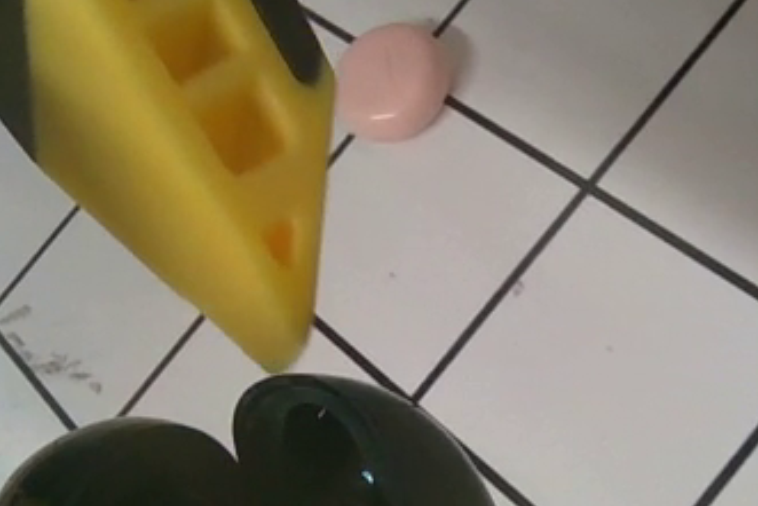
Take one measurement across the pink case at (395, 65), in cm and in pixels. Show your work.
True size ~ 4.7 cm
Edge pixels: (395, 24), (395, 140)
Size in pixels = 140 - 24 = 116 px
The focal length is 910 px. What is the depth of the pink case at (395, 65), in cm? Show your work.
Depth = focal length * true size / size in pixels = 910 * 4.7 / 116 = 36.9 cm
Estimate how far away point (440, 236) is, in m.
0.34
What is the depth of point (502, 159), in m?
0.34
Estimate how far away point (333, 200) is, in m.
0.36
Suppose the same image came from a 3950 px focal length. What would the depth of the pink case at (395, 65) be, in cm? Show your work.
Depth = focal length * true size / size in pixels = 3950 * 4.7 / 116 = 160.0 cm
